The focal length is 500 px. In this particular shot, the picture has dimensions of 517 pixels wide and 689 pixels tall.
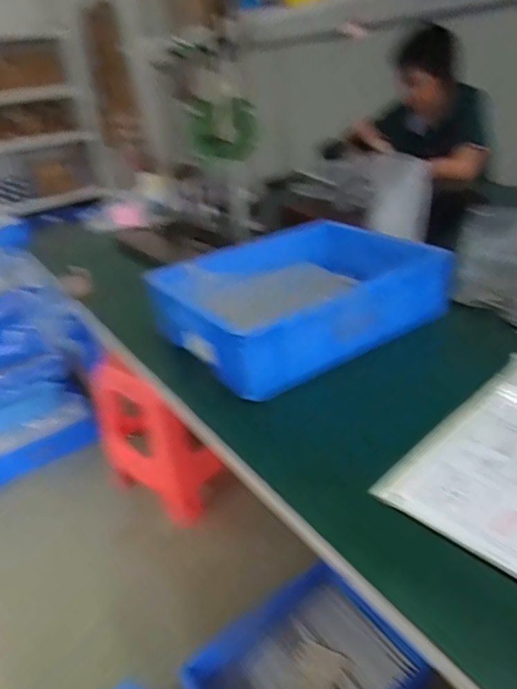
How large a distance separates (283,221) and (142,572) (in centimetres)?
95.4

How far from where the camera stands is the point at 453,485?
0.488m

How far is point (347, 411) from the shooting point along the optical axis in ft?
2.085

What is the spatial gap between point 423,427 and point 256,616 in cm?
68.4

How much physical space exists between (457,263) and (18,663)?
123.0 cm

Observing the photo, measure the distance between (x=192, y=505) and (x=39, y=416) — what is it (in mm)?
693

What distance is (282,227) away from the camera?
4.339 ft

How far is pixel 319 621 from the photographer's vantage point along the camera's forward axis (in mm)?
1033

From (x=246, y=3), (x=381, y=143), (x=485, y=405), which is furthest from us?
(x=381, y=143)

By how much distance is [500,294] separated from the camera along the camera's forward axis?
79.9cm

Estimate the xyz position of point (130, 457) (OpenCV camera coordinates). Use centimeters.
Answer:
(-35.6, 31.5, 138.2)

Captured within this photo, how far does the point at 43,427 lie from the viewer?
5.328ft

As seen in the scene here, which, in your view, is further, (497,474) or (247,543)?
(247,543)

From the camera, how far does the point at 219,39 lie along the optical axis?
90.9 cm

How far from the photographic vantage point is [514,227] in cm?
80.1

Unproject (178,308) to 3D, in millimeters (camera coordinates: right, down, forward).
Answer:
(-115, -51, 708)

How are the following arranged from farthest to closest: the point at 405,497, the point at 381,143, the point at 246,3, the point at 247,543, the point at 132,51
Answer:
the point at 381,143, the point at 132,51, the point at 247,543, the point at 246,3, the point at 405,497

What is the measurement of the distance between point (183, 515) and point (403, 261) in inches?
33.67

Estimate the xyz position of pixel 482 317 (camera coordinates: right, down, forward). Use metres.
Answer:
(0.361, -0.044, 0.796)

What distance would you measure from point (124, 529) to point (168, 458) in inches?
8.31

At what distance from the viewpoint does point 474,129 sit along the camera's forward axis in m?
1.456

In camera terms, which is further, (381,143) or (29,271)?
(29,271)

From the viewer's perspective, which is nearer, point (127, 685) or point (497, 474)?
point (497, 474)
